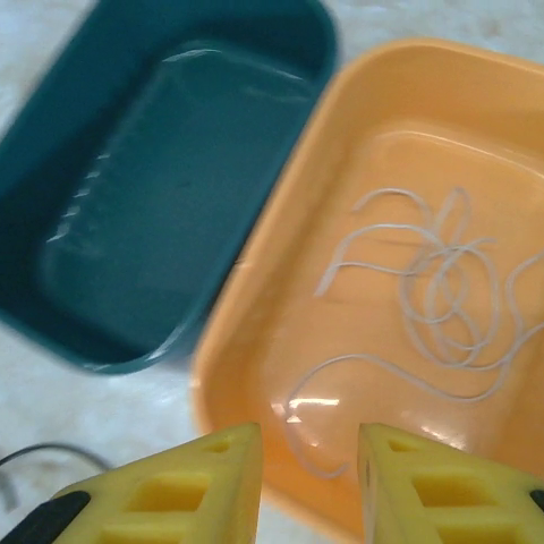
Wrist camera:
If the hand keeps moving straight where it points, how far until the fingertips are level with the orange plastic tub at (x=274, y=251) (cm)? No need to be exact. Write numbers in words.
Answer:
fifteen centimetres
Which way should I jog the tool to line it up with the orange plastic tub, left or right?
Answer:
left
